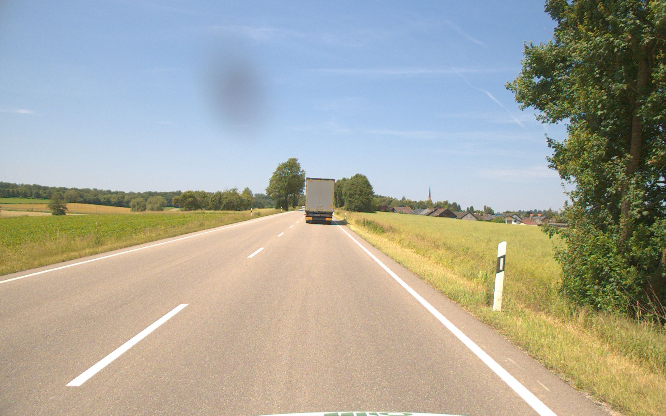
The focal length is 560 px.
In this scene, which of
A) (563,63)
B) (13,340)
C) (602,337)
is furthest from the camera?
(563,63)

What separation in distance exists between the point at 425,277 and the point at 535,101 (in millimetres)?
5081

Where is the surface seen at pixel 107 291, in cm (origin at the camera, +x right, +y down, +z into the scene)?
(-403, 144, 976)

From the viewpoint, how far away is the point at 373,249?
20847 millimetres

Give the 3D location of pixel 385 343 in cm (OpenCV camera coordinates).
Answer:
(54, 151, 642)

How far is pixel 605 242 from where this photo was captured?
396 inches

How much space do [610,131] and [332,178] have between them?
40.1 meters

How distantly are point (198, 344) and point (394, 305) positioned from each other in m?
3.51

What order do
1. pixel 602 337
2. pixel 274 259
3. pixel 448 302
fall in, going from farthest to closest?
pixel 274 259 → pixel 448 302 → pixel 602 337

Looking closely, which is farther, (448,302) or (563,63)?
(563,63)

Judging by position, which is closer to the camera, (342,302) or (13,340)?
(13,340)

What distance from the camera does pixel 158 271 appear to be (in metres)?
12.8

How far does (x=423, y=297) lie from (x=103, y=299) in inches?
208

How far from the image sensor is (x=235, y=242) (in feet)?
74.5

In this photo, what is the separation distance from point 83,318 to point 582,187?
891cm

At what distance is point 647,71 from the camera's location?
12037 mm

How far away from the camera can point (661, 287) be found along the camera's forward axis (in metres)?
9.44

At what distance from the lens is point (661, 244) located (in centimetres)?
897

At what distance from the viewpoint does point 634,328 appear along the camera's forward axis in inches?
311

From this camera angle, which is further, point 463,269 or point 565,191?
point 463,269

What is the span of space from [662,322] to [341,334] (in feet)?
18.0

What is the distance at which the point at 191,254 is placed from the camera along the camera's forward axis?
1732cm

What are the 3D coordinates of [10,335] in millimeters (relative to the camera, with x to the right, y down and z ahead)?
(-3795, 1446, 6477)
